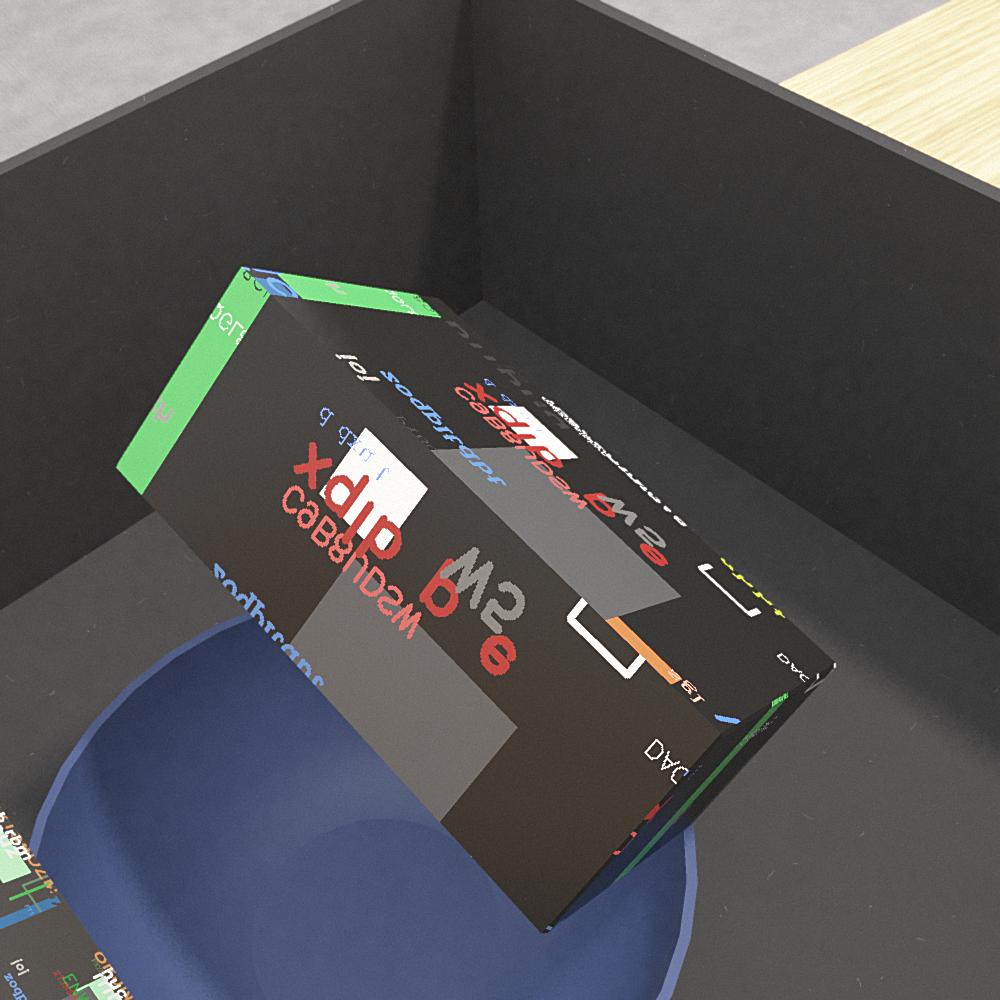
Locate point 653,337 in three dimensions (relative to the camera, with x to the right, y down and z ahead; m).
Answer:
(0.062, -0.065, 0.561)

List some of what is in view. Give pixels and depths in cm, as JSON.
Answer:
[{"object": "box", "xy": [468, 579], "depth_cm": 31.5}]

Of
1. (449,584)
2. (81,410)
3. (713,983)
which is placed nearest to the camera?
(449,584)

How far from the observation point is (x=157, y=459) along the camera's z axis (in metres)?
0.355

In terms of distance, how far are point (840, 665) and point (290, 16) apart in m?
2.325

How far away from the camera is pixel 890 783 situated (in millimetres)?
467

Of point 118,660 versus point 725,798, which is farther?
point 118,660

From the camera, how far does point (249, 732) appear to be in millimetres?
460

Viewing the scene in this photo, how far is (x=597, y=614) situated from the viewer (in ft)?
0.987

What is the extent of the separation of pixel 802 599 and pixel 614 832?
237 millimetres

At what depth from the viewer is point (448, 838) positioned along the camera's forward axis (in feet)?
1.484

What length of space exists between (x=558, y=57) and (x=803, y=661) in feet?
0.855

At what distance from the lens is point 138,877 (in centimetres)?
42.7

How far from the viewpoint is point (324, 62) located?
19.46 inches

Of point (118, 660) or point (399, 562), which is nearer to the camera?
point (399, 562)

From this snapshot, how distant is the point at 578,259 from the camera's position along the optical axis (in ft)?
1.867

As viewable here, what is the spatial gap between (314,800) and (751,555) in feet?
0.625

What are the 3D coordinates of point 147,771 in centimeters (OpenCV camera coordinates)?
(-11.1, 8.6, 43.9)
